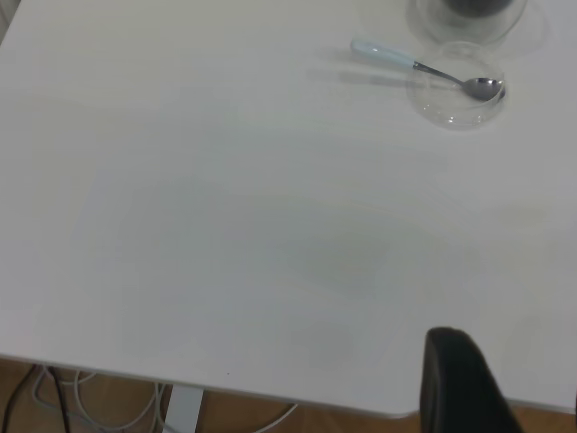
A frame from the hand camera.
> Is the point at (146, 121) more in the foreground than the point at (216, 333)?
Nope.
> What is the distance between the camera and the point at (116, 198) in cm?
52.1
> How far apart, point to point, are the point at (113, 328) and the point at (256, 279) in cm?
11.6
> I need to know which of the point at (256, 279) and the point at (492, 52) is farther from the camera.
point at (492, 52)
